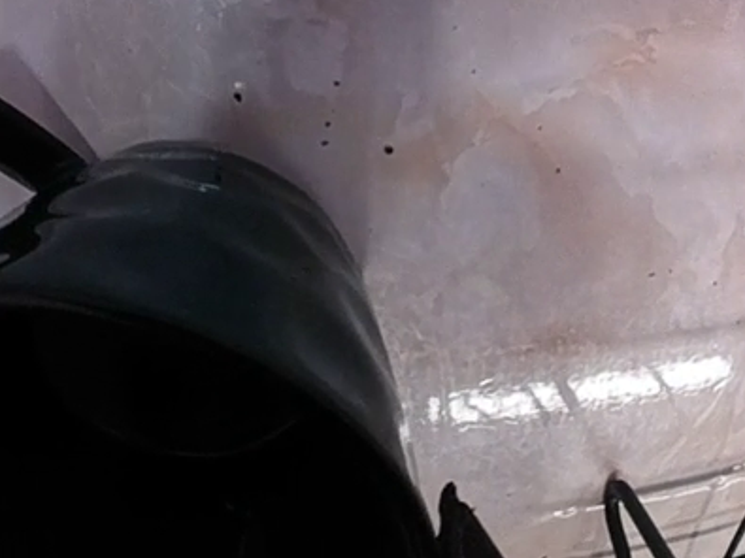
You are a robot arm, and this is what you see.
How far off is the mug at x=102, y=425 from the hand's fingertips?
7.8 centimetres in a straight line.
